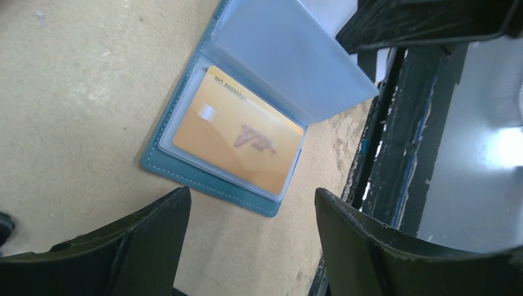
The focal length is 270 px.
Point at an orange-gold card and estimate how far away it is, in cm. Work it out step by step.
Location: (235, 132)
Edges: (224, 170), (260, 98)
Size in the image = √((260 − 224)² + (170 − 98)²) = 80 px
True size ≈ 5.3 cm
Distance from the camera = focal length × true size ÷ size in the image = 270 × 5.3 ÷ 80 = 17.9 cm
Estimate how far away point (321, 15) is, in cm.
14.1
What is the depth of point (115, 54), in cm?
14.0
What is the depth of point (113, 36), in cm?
13.9
